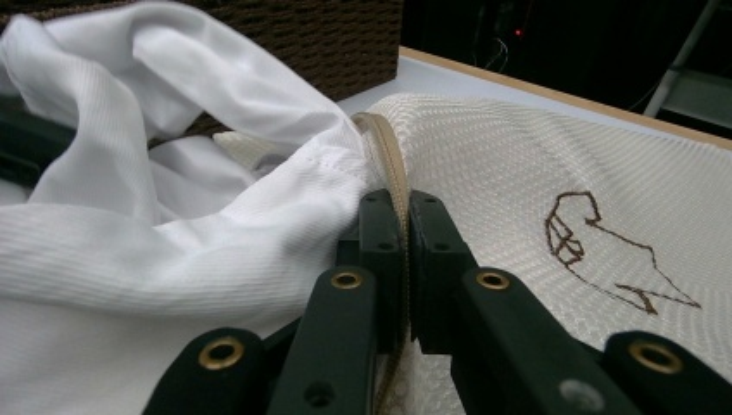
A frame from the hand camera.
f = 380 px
Say the depth of the point at (372, 158). Measure in centimetres.
16.1
The point at (510, 23) to the point at (499, 89), how far? Measure in centimetres.
152.4
Say the depth of the point at (354, 187). Measure in centimetres.
14.1
Work out how far the point at (510, 23) is from the camera's viewpoint. Measure in centimetres.
170.6
Find the distance between the point at (636, 28) and the point at (372, 158). Measure in centimetres.
167.7
